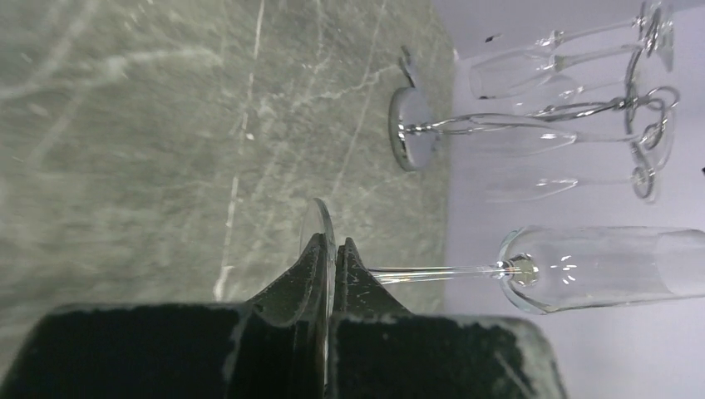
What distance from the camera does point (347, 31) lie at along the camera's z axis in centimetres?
48.5

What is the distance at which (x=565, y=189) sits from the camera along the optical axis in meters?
0.752

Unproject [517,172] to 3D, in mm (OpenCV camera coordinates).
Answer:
(376, -66, 810)

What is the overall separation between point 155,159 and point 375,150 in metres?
0.336

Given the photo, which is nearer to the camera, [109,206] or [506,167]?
[109,206]

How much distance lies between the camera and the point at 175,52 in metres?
0.276

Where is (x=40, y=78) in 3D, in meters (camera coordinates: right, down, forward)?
(-0.181, -0.072, 0.206)

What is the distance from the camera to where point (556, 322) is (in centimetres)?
71.5

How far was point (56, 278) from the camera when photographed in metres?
0.211

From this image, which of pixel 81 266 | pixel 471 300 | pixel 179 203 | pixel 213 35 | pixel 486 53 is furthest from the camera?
pixel 486 53

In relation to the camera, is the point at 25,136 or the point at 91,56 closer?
the point at 25,136

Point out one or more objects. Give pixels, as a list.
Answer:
- wine glass [598,270]

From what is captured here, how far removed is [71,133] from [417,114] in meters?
0.518

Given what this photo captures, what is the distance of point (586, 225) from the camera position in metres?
0.721

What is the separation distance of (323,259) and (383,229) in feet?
1.490

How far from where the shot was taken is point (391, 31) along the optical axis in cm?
59.8

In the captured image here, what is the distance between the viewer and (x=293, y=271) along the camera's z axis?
10.3 centimetres

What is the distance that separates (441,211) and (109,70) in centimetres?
67.2
